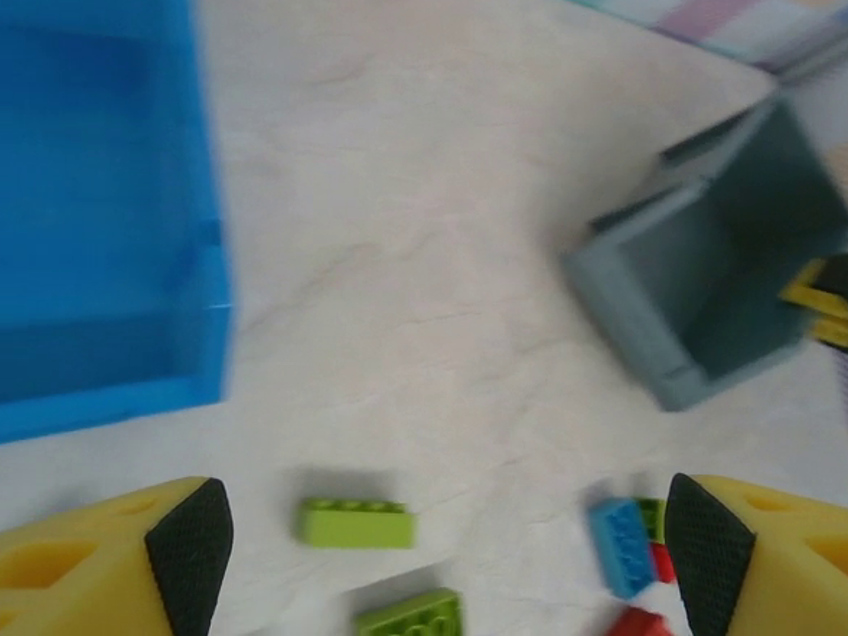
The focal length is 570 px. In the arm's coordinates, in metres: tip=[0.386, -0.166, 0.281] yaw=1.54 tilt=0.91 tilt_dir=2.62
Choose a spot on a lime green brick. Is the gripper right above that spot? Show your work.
Lime green brick: pixel (346, 524)
Going straight down, the gripper lands at: (197, 484)
Error right in the picture ~ 0.075 m
Error up in the picture ~ -0.021 m
Picture right, in the arm's axes = (cos(yaw), sin(yaw)) = (cos(1.54), sin(1.54)) = (0.031, 1.000)
Picture up, in the arm's axes = (-sin(yaw), cos(yaw)) = (-1.000, 0.031)
Move = error right * picture right + error up * picture up = 0.075 * (0.031, 1.000) + (-0.021) * (-1.000, 0.031) = (0.023, 0.074) m
New position = tip + move = (0.386, -0.166) + (0.023, 0.074) = (0.409, -0.092) m
Distance to move = sqrt(0.023**2 + 0.074**2) = 0.077 m
Lined up (within 0.02 m)? 0.077 >= 0.02, so no
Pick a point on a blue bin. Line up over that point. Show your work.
Blue bin: pixel (110, 281)
Going straight down, the gripper lands at: (197, 484)
Error right in the picture ~ -0.057 m
Error up in the picture ~ 0.104 m
Picture right, in the arm's axes = (cos(yaw), sin(yaw)) = (cos(1.54), sin(1.54)) = (0.031, 1.000)
Picture up, in the arm's axes = (-sin(yaw), cos(yaw)) = (-1.000, 0.031)
Move = error right * picture right + error up * picture up = -0.057 * (0.031, 1.000) + 0.104 * (-1.000, 0.031) = (-0.106, -0.054) m
New position = tip + move = (0.386, -0.166) + (-0.106, -0.054) = (0.280, -0.220) m
Distance to move = sqrt((-0.106)**2 + (-0.054)**2) = 0.119 m
Lined up already (within 0.02 m)? 0.119 >= 0.02, so no
